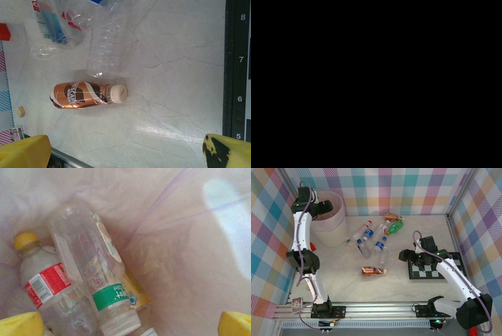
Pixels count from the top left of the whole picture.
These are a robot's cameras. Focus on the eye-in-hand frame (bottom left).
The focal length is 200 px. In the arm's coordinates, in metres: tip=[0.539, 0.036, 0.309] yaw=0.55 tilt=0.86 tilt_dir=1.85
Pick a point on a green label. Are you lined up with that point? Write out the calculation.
Green label: at (109, 297)
Where the gripper would land if it went straight down: (91, 323)
Gap right in the image ≈ 0.013 m
Gap up in the image ≈ 0.026 m
Image right, in the arm's axes = (cos(yaw), sin(yaw)) = (cos(0.55), sin(0.55)) = (0.853, 0.523)
Image up, in the arm's axes = (-sin(yaw), cos(yaw)) = (-0.523, 0.853)
Move = gap right × image right + gap up × image up = 0.013 × (0.853, 0.523) + 0.026 × (-0.523, 0.853) = (-0.003, 0.029) m
Goal = tip + move = (0.539, 0.036) + (-0.003, 0.029) = (0.536, 0.065) m
Length of the move = √((-0.003)² + 0.029²) = 0.029 m
Lined up (within 0.02 m)? 0.029 ≥ 0.02, so no
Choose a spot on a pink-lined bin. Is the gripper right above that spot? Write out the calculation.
Pink-lined bin: at (213, 277)
Where the gripper would land if it went straight down: (91, 323)
Gap right in the image ≈ 0.103 m
Gap up in the image ≈ 0.040 m
Image right, in the arm's axes = (cos(yaw), sin(yaw)) = (cos(0.55), sin(0.55)) = (0.853, 0.523)
Image up, in the arm's axes = (-sin(yaw), cos(yaw)) = (-0.523, 0.853)
Move = gap right × image right + gap up × image up = 0.103 × (0.853, 0.523) + 0.040 × (-0.523, 0.853) = (0.067, 0.088) m
Goal = tip + move = (0.539, 0.036) + (0.067, 0.088) = (0.606, 0.124) m
Length of the move = √(0.067² + 0.088²) = 0.111 m
Lined up (within 0.02 m)? 0.111 ≥ 0.02, so no
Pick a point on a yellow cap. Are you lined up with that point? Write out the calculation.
Yellow cap: at (26, 240)
Where the gripper would land if it went straight down: (91, 323)
Gap right in the image ≈ -0.085 m
Gap up in the image ≈ 0.095 m
Image right, in the arm's axes = (cos(yaw), sin(yaw)) = (cos(0.55), sin(0.55)) = (0.853, 0.523)
Image up, in the arm's axes = (-sin(yaw), cos(yaw)) = (-0.523, 0.853)
Move = gap right × image right + gap up × image up = -0.085 × (0.853, 0.523) + 0.095 × (-0.523, 0.853) = (-0.122, 0.037) m
Goal = tip + move = (0.539, 0.036) + (-0.122, 0.037) = (0.417, 0.073) m
Length of the move = √((-0.122)² + 0.037²) = 0.127 m
Lined up (within 0.02 m)? 0.127 ≥ 0.02, so no
